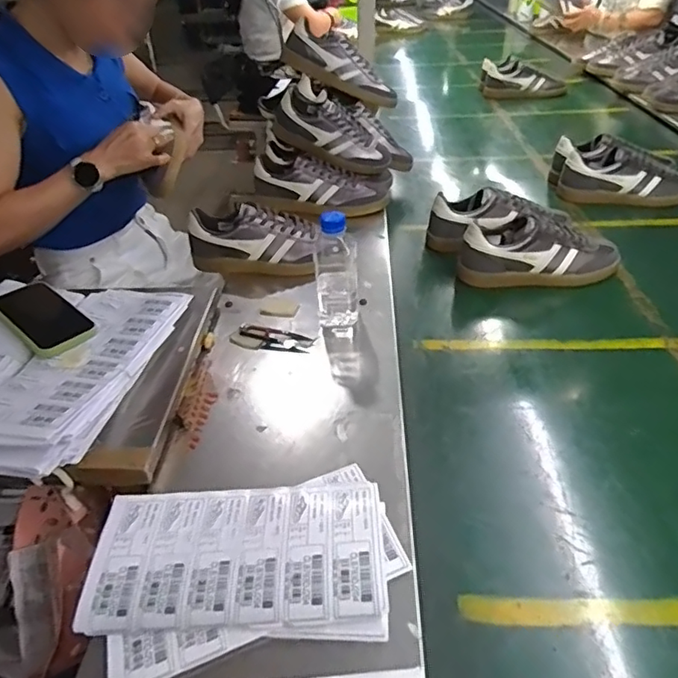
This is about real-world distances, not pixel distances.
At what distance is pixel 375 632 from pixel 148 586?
0.192 meters

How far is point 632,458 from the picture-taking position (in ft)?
2.012

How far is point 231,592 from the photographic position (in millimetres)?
480

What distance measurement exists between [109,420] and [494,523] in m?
0.417

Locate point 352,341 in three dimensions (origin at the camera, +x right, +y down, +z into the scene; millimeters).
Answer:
(18, 1, 753)

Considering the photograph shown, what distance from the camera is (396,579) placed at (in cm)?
50.0

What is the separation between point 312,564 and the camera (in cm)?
48.9

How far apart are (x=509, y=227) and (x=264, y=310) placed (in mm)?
415

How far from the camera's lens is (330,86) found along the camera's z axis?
1.115 meters

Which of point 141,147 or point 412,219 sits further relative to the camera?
point 412,219

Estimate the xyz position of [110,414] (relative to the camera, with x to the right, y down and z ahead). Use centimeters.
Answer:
(-24.9, 7.9, 61.0)

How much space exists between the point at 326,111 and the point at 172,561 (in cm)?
80.2

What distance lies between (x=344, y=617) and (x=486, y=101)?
1.575 metres

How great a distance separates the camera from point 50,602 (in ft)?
2.197

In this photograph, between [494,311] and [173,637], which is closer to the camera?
[173,637]

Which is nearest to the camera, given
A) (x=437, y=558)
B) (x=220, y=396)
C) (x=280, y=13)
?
(x=437, y=558)

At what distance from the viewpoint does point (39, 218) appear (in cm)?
81.9

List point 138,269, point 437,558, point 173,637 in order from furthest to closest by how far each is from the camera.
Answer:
point 138,269, point 437,558, point 173,637

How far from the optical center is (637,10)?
2053 millimetres

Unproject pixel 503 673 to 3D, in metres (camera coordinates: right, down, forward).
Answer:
(0.130, 0.261, 0.469)

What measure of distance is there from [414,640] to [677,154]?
1.279 meters

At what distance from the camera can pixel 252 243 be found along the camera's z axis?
863 millimetres

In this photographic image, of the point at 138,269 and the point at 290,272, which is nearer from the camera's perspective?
the point at 290,272
